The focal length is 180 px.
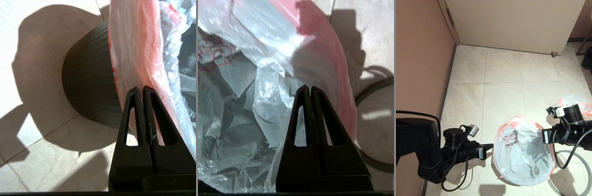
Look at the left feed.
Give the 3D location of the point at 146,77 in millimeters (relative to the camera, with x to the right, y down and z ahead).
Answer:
(32, -13, 112)

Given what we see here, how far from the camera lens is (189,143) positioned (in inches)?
5.53

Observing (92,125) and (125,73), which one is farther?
(92,125)

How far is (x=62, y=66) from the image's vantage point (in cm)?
36.6

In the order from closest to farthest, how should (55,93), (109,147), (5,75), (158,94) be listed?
(158,94) < (5,75) < (55,93) < (109,147)

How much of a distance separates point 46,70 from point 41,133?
11.9 centimetres

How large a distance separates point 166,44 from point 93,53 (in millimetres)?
144

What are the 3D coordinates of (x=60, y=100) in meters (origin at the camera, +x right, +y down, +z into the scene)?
(-0.073, 0.006, 0.363)

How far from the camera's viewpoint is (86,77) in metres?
0.267

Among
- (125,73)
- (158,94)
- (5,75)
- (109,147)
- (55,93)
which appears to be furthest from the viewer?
(109,147)

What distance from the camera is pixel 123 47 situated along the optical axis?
135 millimetres

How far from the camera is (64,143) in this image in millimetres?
367

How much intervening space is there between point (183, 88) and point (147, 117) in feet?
0.776

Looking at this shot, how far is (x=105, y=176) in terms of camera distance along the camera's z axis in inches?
16.22

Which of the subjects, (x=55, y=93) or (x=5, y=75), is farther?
(x=55, y=93)

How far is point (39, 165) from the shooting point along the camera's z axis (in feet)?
1.128

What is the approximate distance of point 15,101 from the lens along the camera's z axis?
32.6 cm

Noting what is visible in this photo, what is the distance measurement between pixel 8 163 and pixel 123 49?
291mm

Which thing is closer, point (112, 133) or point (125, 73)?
point (125, 73)

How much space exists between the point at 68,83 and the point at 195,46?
233 millimetres

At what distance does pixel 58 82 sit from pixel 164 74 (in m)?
0.279

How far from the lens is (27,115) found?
1.098ft

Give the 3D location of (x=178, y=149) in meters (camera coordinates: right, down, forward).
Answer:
(0.036, 0.023, 0.075)
